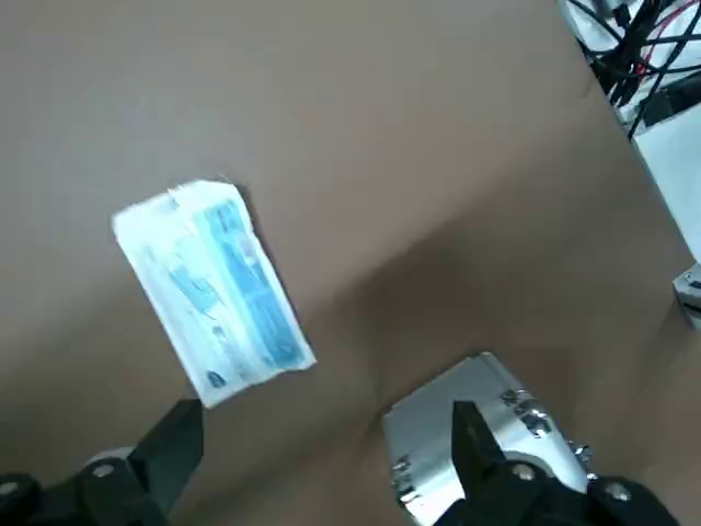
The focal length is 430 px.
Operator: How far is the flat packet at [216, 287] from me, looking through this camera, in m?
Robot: approximately 0.476 metres
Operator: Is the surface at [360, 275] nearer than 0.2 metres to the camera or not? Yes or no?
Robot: no
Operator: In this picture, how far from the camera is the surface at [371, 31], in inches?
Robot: approximately 17.5 inches
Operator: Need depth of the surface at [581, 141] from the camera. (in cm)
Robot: approximately 48.2 centimetres
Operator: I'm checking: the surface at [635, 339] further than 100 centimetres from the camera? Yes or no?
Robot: no
